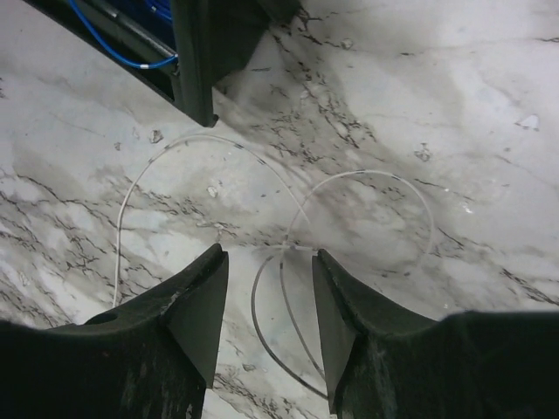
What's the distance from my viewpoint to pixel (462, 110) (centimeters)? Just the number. 13.9
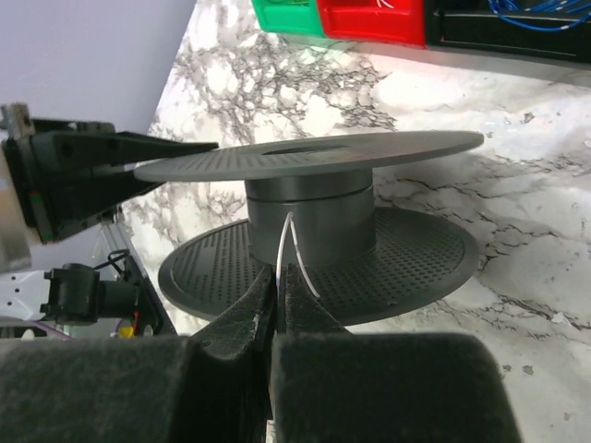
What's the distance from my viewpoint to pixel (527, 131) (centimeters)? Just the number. 24.5
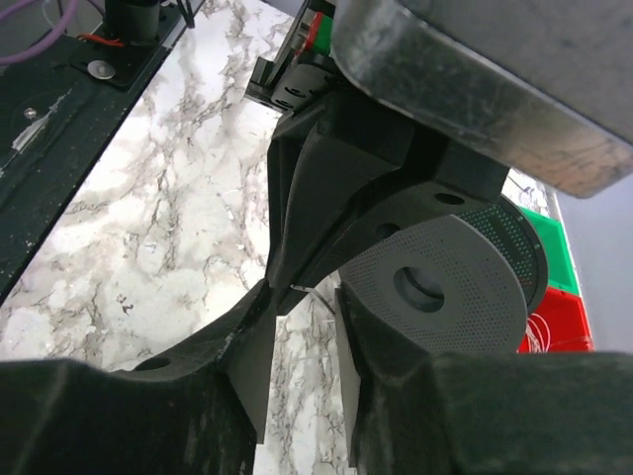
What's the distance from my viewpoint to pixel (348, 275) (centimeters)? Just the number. 43.5
